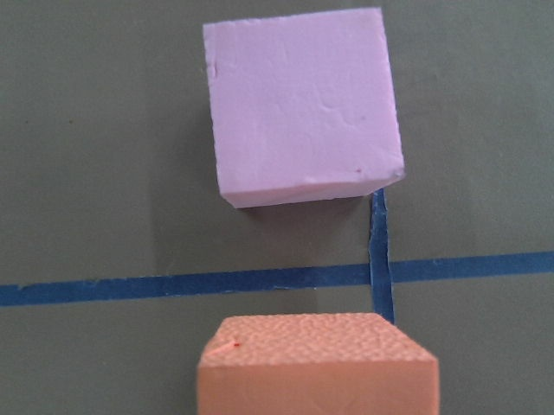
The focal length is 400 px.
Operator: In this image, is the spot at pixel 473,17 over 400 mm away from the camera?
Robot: no
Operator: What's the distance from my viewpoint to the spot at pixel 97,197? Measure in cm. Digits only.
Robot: 19.0
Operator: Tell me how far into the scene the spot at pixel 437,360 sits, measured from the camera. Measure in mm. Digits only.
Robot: 186
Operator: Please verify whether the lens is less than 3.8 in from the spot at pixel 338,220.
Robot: no
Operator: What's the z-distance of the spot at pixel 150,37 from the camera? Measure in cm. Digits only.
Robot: 19.7
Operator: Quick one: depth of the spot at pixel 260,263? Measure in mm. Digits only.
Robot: 189
